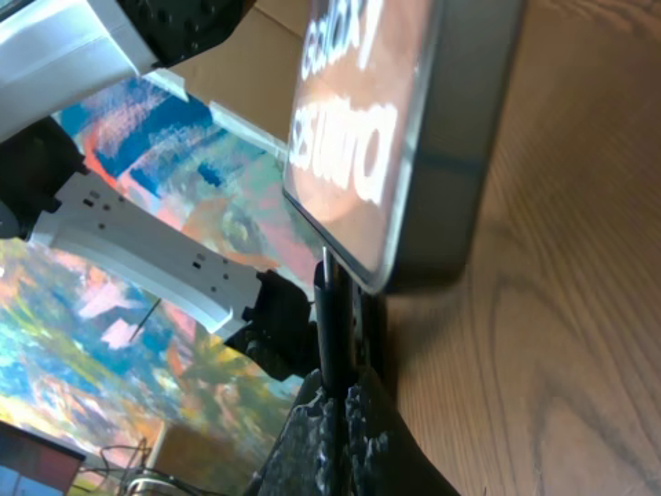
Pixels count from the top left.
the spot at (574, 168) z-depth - 37.9 cm.
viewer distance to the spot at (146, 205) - 109.2 cm.
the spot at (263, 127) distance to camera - 94.9 cm.
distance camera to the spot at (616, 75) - 38.9 cm.
